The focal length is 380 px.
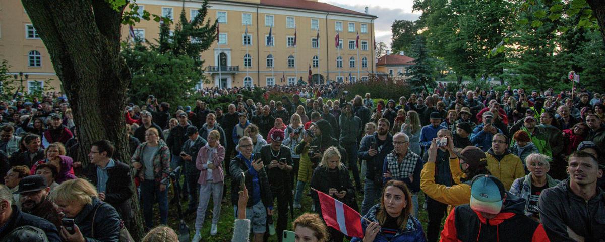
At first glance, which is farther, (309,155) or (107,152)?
(309,155)

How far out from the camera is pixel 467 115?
7.98 meters

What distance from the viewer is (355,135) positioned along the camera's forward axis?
9.10 meters

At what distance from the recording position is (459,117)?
8.76 m

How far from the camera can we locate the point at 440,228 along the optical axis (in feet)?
19.9

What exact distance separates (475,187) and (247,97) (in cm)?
1537

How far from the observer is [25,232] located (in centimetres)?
270

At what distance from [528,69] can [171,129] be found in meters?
20.6

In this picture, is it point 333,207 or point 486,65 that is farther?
point 486,65

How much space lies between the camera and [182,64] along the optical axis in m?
15.7

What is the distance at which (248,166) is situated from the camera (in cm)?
575

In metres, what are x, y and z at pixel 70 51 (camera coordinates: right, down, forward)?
(-2.80, -0.84, 4.55)

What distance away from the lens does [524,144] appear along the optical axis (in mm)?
5883

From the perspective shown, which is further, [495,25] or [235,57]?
[235,57]

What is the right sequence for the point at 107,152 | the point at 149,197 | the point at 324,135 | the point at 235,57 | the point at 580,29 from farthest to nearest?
the point at 235,57
the point at 580,29
the point at 324,135
the point at 149,197
the point at 107,152

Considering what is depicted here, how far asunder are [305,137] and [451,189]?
4.06 meters

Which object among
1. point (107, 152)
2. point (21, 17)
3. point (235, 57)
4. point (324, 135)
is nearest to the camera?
point (107, 152)

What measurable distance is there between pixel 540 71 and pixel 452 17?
19.0m

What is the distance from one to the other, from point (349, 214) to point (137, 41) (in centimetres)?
1914

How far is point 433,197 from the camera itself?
381 cm

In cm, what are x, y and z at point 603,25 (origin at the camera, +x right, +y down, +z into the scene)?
(317, -100, 396)

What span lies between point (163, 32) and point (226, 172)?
13.2 m

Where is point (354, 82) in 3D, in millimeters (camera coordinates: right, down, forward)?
(4102, -3061, 29875)
